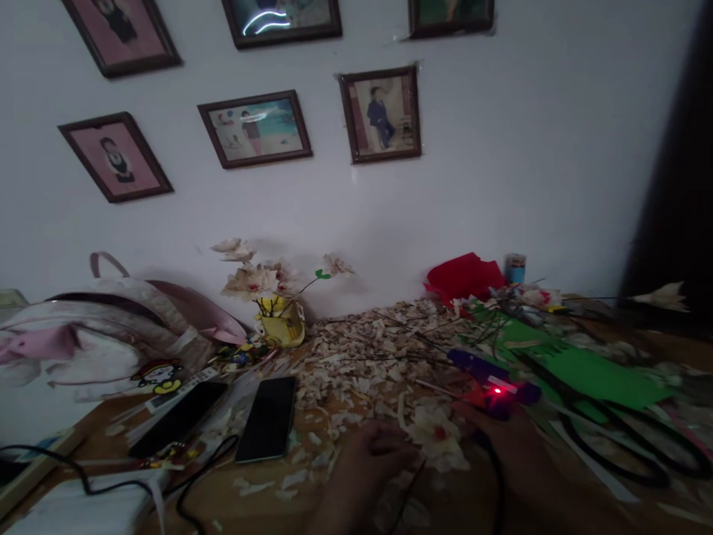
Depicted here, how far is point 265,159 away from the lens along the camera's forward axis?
0.500 m

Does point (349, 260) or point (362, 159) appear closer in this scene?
point (362, 159)

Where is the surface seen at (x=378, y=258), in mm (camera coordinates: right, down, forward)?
(58, -33, 631)

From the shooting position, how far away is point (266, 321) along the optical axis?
55.8 cm

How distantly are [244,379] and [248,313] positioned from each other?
0.255 m

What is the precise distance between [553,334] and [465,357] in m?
0.331

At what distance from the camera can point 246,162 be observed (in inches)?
19.65

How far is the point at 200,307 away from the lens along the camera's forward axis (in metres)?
0.619

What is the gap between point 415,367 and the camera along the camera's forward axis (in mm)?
452

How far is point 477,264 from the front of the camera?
0.657m

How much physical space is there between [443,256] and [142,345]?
708 millimetres

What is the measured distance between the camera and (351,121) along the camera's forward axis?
0.479m

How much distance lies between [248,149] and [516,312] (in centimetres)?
76.8

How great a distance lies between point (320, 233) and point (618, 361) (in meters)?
0.668

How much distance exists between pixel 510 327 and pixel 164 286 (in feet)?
2.817

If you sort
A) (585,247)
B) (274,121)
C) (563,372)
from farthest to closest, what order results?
1. (585,247)
2. (274,121)
3. (563,372)

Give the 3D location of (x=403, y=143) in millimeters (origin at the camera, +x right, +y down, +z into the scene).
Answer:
(100, -354, 500)

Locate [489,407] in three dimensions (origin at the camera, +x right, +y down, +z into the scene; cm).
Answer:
(15.4, 21.6, 28.0)

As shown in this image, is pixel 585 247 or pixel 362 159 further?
pixel 585 247

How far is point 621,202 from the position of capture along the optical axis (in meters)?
0.637

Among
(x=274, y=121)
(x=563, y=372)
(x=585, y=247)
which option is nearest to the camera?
(x=563, y=372)

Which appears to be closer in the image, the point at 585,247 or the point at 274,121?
the point at 274,121

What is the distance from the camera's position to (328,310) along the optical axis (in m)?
0.676
